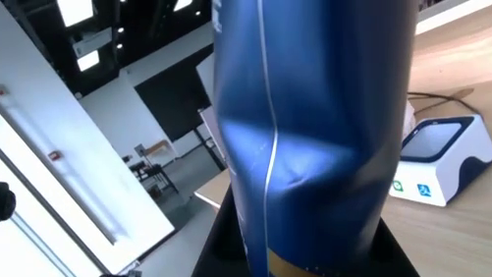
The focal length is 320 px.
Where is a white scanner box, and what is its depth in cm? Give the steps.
Location: (449, 153)
Opposite edges: (398, 196), (481, 118)
Apparent size = √((481 − 398)² + (196 − 118)²) = 114 px
Physical size ≈ 13.8 cm
Depth = focal length × physical size / apparent size = 320 × 13.8 / 114 = 38.7 cm
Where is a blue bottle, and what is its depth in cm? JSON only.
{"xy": [313, 54], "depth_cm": 4.4}
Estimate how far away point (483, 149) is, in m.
0.397
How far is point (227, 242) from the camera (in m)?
0.084
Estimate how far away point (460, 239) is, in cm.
33.8
